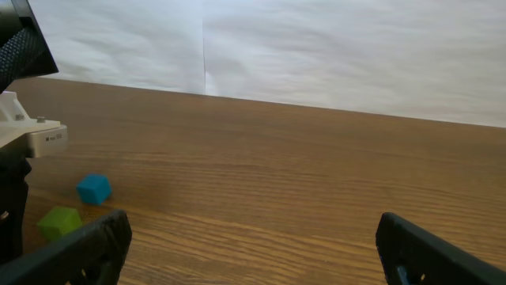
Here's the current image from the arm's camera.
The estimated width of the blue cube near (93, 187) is 0.041 meters.
